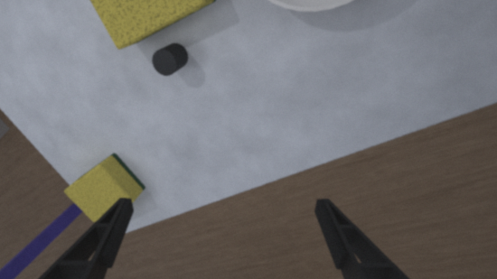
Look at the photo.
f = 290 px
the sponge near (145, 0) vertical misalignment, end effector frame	Up by 7 cm.
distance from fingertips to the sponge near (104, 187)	31 cm.
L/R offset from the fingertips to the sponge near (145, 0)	Left by 7 cm.
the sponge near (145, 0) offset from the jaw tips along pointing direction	18 cm.
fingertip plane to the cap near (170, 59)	18 cm.
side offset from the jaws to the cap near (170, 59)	Left by 5 cm.
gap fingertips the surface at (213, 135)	21 cm.
